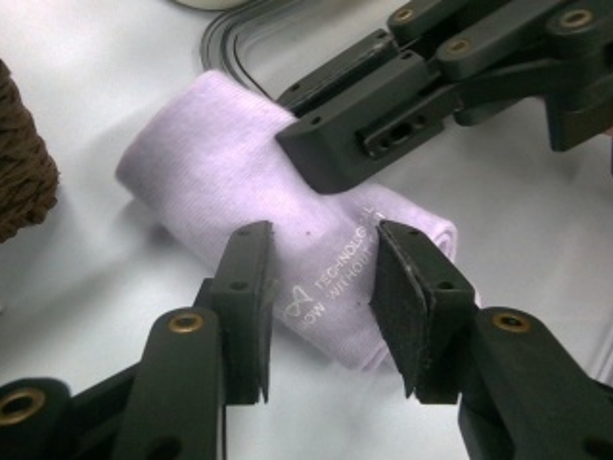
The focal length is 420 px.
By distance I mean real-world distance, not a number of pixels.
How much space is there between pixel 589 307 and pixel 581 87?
107 mm

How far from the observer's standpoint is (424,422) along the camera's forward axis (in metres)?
0.124

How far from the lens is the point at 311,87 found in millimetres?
112

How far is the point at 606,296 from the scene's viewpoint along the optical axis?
0.555 ft

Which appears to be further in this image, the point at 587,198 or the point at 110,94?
the point at 587,198

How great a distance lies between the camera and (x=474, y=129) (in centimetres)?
18.5

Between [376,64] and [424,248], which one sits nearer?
[424,248]

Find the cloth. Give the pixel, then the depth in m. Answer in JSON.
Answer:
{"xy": [234, 173], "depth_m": 0.105}

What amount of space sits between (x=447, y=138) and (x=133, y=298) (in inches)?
5.39

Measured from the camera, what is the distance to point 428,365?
0.237ft

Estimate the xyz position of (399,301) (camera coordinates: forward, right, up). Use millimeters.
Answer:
(81, 18, -14)

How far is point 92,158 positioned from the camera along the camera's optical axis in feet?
0.404

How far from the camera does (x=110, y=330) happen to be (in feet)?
0.349

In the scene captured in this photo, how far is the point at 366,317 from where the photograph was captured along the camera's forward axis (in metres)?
0.097

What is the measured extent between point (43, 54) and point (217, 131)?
78 mm

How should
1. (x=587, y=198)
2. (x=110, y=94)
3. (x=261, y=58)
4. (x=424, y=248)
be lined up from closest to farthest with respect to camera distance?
(x=424, y=248)
(x=110, y=94)
(x=261, y=58)
(x=587, y=198)

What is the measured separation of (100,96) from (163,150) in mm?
47

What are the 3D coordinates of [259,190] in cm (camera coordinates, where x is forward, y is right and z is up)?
(10.4, -1.2, 1.0)
